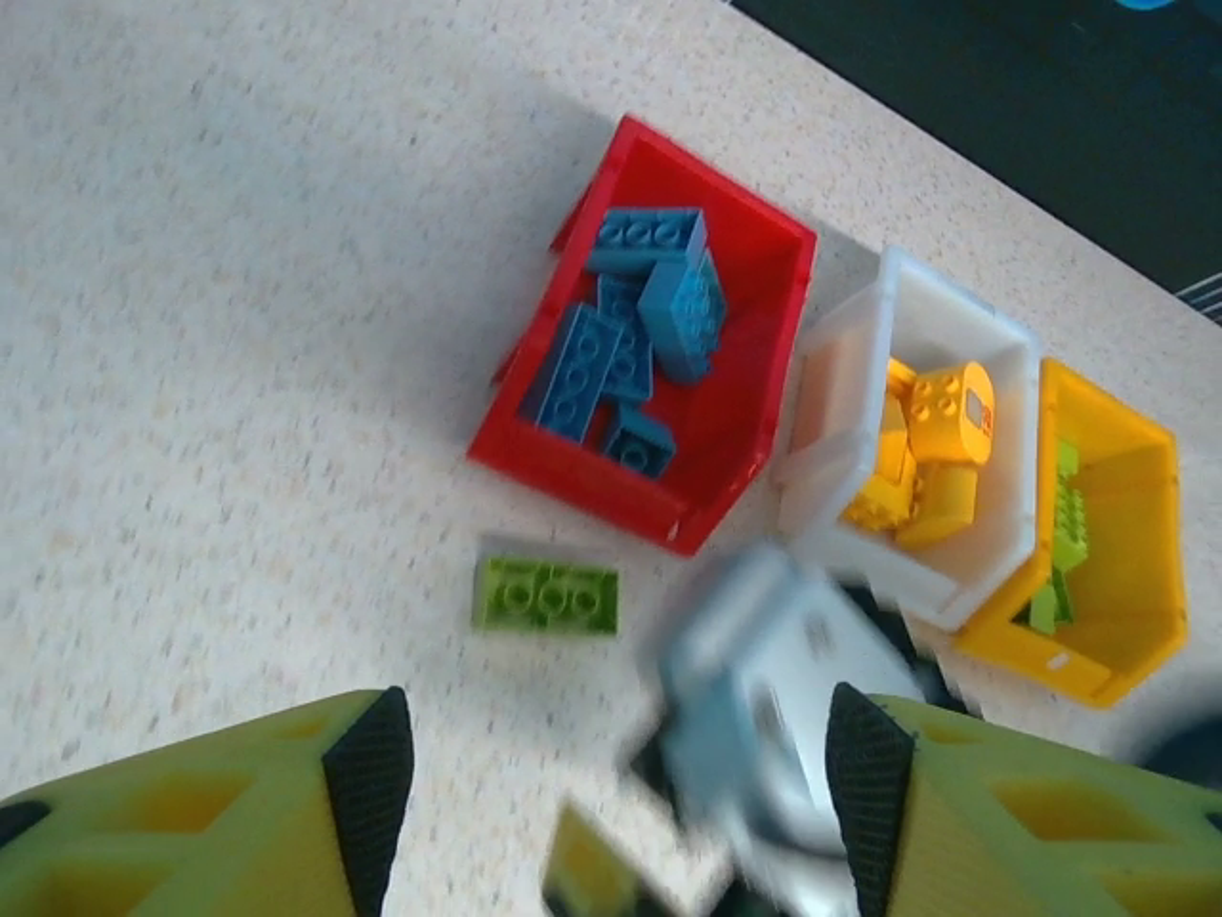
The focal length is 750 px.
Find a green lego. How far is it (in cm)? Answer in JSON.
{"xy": [547, 597], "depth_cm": 33.9}
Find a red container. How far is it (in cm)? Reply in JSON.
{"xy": [573, 482], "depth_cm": 34.0}
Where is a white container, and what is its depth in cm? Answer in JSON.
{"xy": [984, 316], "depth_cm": 43.3}
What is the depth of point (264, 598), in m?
0.31
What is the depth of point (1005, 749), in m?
0.07
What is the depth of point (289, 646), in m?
0.31
